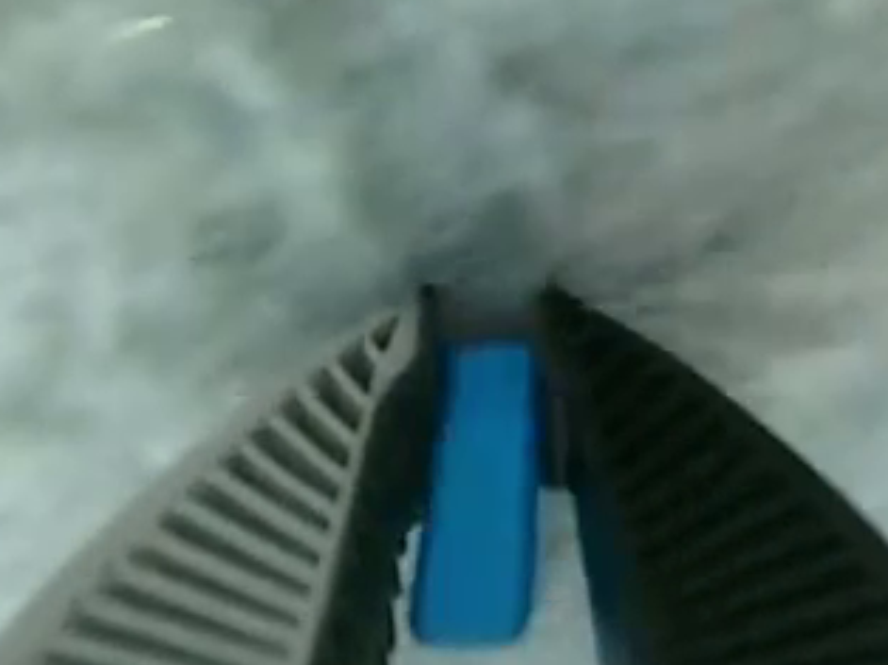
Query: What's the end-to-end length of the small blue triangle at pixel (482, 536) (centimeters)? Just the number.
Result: 2.5
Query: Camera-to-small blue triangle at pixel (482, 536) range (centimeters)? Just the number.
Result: 10.2
